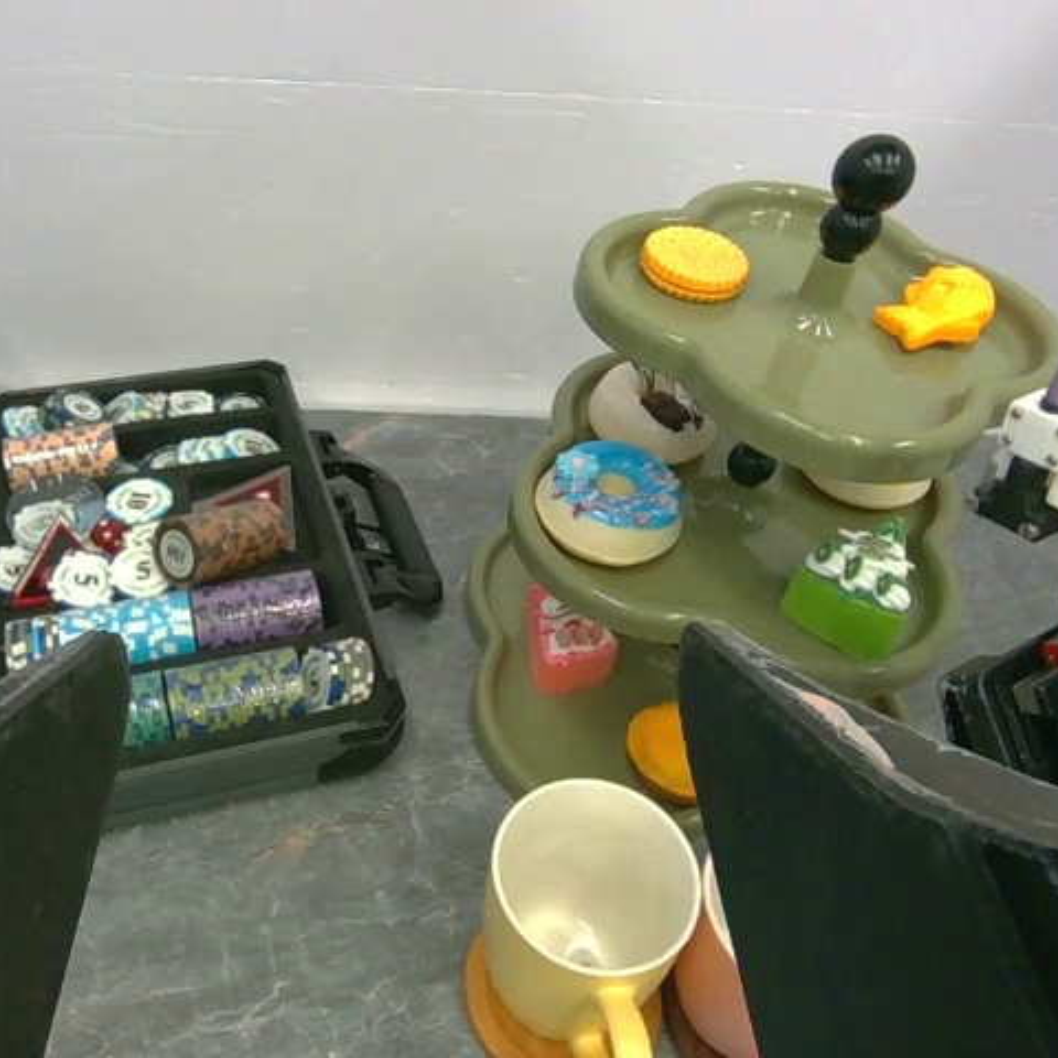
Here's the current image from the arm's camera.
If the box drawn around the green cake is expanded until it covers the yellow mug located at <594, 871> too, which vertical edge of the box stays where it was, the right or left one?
right
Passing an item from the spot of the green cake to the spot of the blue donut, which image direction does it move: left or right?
left
